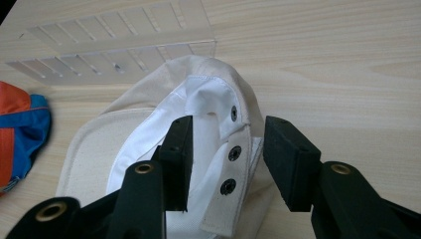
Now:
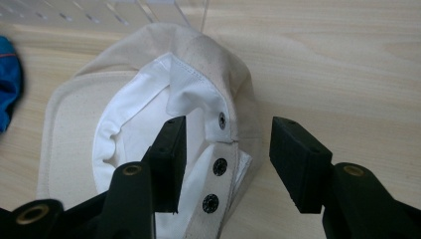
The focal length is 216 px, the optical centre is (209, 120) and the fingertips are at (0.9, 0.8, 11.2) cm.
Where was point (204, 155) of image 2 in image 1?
[218, 154]
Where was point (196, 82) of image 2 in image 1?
[209, 81]
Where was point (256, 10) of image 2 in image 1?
[256, 53]
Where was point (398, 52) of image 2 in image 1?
[387, 71]
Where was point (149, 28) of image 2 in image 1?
[167, 64]
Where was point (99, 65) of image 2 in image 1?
[122, 104]
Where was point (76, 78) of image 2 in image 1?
[100, 116]
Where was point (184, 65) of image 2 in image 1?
[198, 76]
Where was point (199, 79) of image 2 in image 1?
[211, 79]
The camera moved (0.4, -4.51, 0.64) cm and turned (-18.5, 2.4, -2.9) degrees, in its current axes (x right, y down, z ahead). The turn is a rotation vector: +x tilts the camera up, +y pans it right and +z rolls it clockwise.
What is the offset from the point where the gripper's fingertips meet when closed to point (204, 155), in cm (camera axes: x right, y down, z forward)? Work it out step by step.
Match in image 1: (218, 154)
Lens distortion: small
Corrected for the turn = (218, 154) rotated by (18.5, -2.4, 2.9) degrees = (209, 84)
Parallax in y = 84 - 155 = -71 px
Pixels from centre = 84 - 120 = -36 px
Depth = (focal length * move down - pixels from centre * move ahead) / parallax = (216 * (-4.51) - (-36) * 0.64) / (-71) = (-974.16 - (-23.04)) / (-71) = -951.12 / (-71) = 13.4 cm
Right of the camera = (x - centre x) * depth / focal length = (204 - 209) * 13.4 / 216 = -0.3 cm
Down from the camera = (y - centre y) * depth / focal length = (155 - 120) * 13.4 / 216 = 2.2 cm
Offset = (right, down, depth) - fingertips = (-0.3, 2.2, 13.4) - (0.9, 0.8, 11.2) = (-1.2, 1.4, 2.2) cm
If I closed now, would that point be between the fingertips? no
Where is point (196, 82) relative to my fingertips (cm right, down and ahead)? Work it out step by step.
Match in image 1: (209, 81)
Lens distortion: small
Corrected for the turn = (209, 81) rotated by (18.5, -2.4, 2.9) degrees = (203, 1)
Parallax in y = 1 - 82 = -81 px
Pixels from centre = 1 - 120 = -119 px
Depth = (focal length * move down - pixels from centre * move ahead) / parallax = (216 * (-4.51) - (-119) * 0.64) / (-81) = (-974.16 - (-76.16)) / (-81) = -898 / (-81) = 11.1 cm
Right of the camera = (x - centre x) * depth / focal length = (196 - 209) * 11.1 / 216 = -0.7 cm
Down from the camera = (y - centre y) * depth / focal length = (82 - 120) * 11.1 / 216 = -2.0 cm
Offset = (right, down, depth) - fingertips = (-0.7, -2.0, 11.1) - (0.9, 0.8, 11.2) = (-1.6, -2.8, -0.1) cm
If I closed now, would that point be between the fingertips? no
